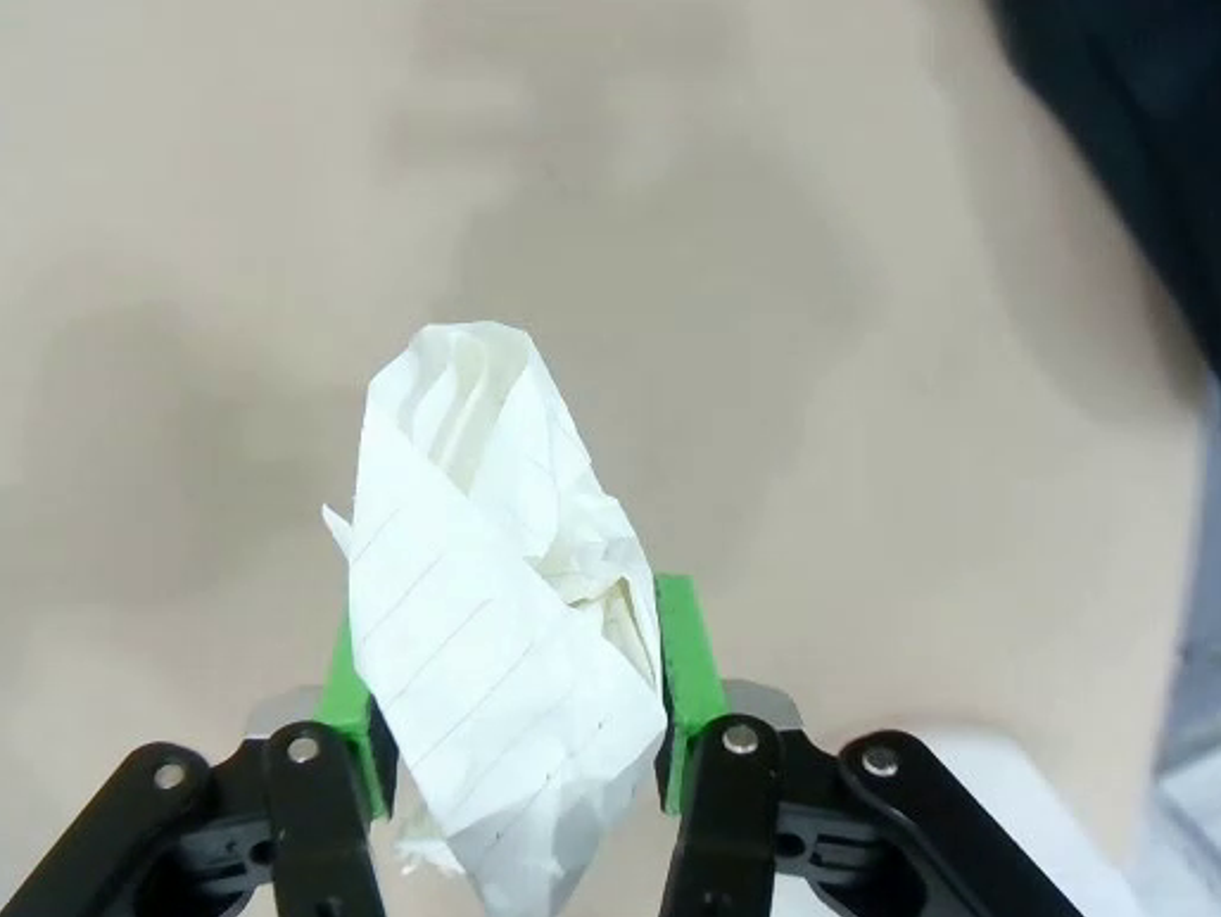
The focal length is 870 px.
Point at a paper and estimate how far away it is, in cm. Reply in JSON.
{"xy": [507, 640], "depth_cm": 10.5}
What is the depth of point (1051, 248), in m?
0.236
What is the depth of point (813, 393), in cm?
24.6
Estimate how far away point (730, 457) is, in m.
0.251
